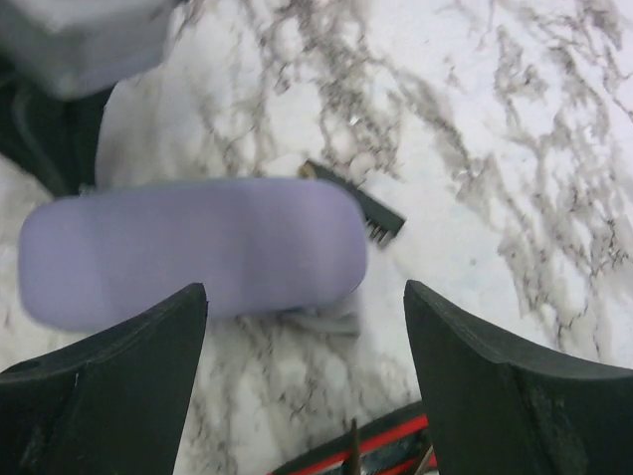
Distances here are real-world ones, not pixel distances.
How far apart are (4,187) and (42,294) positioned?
0.377 ft

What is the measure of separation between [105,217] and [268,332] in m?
0.112

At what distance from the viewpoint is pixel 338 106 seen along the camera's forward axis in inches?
11.27

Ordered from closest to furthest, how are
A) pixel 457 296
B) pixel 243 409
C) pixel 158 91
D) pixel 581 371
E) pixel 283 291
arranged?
pixel 581 371, pixel 283 291, pixel 243 409, pixel 457 296, pixel 158 91

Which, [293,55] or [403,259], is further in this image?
[293,55]

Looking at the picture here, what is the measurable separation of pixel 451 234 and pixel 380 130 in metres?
0.090

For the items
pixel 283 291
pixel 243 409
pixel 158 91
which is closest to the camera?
pixel 283 291

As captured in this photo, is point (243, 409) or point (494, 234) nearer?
point (243, 409)

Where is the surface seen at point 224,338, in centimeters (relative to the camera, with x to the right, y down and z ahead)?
(-5.7, 6.2, 24.0)

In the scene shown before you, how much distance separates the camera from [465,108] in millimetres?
292

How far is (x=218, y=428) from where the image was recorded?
227 millimetres

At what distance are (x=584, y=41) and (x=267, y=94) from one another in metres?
0.263

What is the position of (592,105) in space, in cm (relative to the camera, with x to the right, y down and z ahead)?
(21.5, -10.3, 30.0)

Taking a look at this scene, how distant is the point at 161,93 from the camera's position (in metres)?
0.281

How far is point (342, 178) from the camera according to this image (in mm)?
268

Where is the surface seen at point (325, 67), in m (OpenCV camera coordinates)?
(0.007, -0.128, 0.294)

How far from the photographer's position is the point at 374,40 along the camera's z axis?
0.995ft

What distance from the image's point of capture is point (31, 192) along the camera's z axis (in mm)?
257

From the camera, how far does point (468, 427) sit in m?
0.085

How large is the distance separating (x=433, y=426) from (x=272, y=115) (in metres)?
0.231

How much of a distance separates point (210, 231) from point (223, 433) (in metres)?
0.121

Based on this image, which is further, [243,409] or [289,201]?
[243,409]

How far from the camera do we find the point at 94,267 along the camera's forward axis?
0.631 ft
